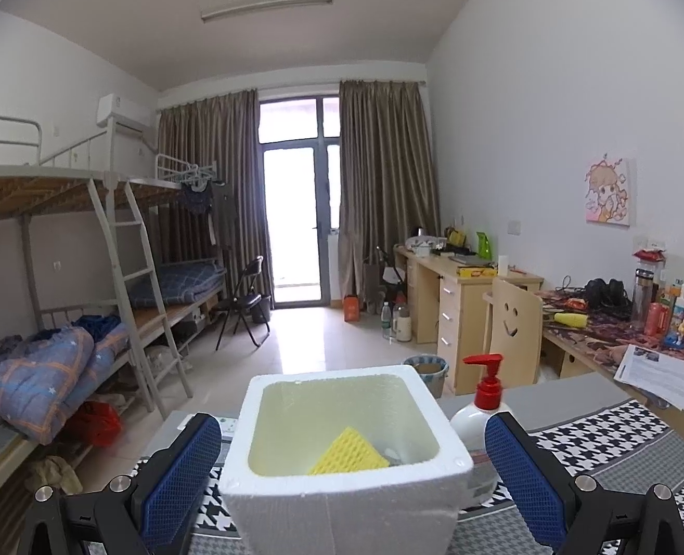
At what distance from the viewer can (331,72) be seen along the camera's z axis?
338.6 cm

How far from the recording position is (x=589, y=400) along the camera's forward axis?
451 millimetres

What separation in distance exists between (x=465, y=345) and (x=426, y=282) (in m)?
0.892

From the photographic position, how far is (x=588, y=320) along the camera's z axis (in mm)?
883

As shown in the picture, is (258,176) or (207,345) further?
(258,176)

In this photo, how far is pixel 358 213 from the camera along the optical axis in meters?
3.592

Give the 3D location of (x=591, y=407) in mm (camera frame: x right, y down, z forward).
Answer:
(470, 226, 427)

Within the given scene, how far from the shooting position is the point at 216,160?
136.38 inches

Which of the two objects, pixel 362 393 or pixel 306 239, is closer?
pixel 362 393

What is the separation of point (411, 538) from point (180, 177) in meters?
3.029

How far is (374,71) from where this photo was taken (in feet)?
11.125

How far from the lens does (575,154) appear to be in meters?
1.238

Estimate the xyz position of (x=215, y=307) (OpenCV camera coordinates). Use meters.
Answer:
(-1.295, 0.279, 3.097)

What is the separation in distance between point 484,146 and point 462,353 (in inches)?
66.92

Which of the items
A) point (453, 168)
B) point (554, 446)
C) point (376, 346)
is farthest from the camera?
point (453, 168)

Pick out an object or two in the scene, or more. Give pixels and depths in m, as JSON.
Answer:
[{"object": "white foam box", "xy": [350, 496], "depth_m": 0.169}, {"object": "yellow sponge", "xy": [347, 454], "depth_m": 0.262}]

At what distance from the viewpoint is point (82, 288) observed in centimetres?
220.0

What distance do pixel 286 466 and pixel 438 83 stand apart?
12.710ft
